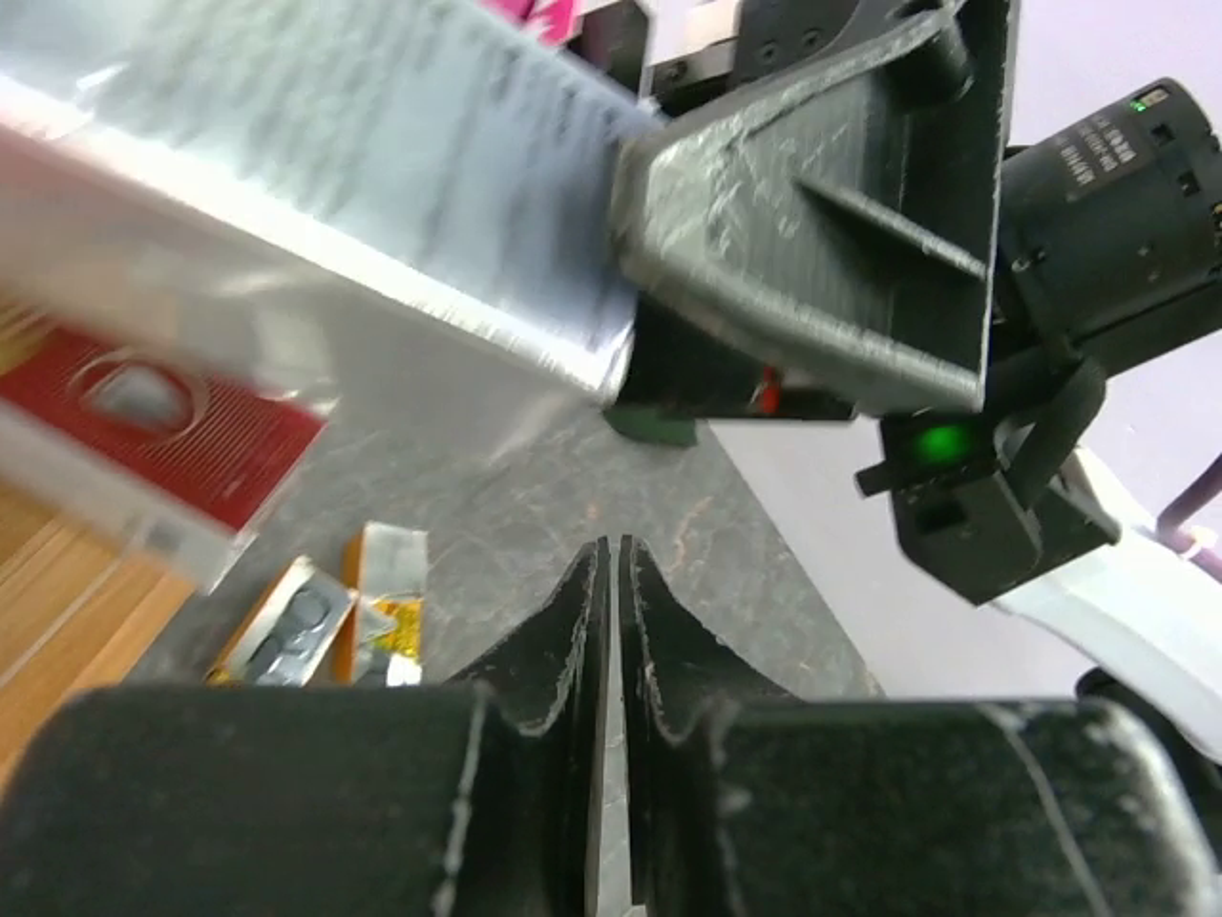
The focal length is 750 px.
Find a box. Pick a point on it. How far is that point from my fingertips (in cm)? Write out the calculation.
Where the fingertips would meet: pixel (613, 555), depth ≈ 14.9 cm
Box: pixel (163, 453), depth ≈ 22.0 cm
Forward = object depth - fingertip depth = 22.0 - 14.9 = 7.1 cm
Right of the fingertips ≈ -13.4 cm
Down from the fingertips ≈ -2.1 cm
Straight-line distance = √(forward² + right² + down²) = √(7.1² + (-13.4)² + (-2.1)²) = 15.3 cm
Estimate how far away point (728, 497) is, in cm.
89.8
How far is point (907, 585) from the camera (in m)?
0.866
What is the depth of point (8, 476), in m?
0.221
